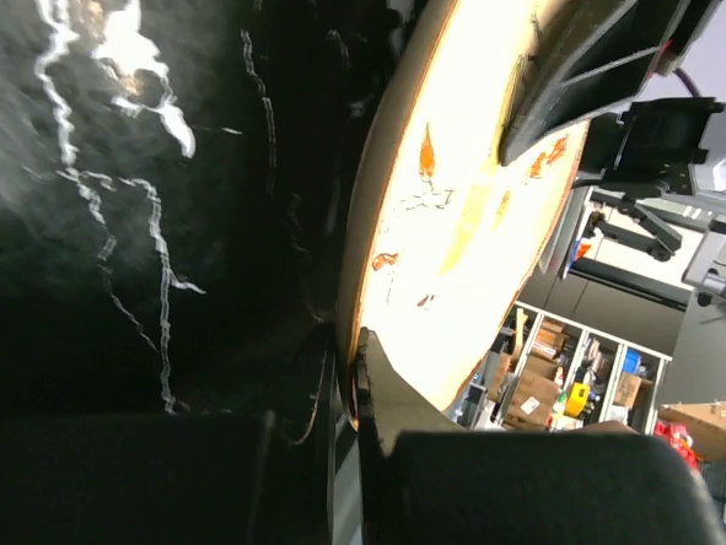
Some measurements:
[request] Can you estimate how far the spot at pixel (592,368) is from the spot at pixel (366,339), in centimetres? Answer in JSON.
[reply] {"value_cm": 414.3}
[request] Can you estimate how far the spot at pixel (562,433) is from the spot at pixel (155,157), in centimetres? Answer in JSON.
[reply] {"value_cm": 7.6}
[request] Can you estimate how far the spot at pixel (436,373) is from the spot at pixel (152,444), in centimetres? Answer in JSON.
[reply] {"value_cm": 20.2}
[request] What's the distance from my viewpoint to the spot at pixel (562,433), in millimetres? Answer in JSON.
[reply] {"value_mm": 34}
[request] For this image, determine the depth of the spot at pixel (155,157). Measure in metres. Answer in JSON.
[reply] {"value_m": 0.082}
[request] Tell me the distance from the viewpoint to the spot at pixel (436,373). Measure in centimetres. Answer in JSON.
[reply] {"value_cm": 22.5}
